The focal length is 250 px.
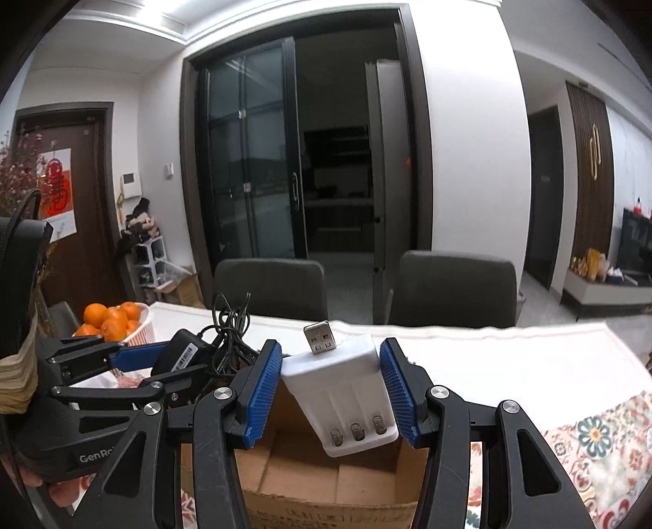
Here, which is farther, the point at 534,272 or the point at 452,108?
the point at 534,272

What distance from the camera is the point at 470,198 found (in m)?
1.08

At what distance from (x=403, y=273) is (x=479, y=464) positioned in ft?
1.79

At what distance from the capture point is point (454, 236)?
1.18 metres

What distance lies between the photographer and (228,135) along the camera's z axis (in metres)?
1.33

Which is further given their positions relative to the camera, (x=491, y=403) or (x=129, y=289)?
(x=129, y=289)

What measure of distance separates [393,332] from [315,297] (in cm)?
21.3

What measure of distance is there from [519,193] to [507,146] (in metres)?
0.26

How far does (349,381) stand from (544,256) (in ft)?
10.56

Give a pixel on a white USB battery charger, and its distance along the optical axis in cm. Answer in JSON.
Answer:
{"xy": [342, 395], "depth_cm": 11.1}

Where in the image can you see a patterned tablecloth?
[591,448]

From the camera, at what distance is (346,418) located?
115 millimetres

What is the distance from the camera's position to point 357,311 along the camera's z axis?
1.98 m

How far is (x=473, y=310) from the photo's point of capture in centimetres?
61.6

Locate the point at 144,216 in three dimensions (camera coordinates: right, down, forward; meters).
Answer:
(-1.419, -0.488, 1.496)

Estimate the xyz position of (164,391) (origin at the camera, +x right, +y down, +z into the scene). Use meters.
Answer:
(-0.090, 0.061, 0.105)

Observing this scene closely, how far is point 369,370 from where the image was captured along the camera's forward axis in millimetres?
110

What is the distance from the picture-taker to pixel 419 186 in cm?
115.8

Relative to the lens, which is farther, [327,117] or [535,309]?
[327,117]
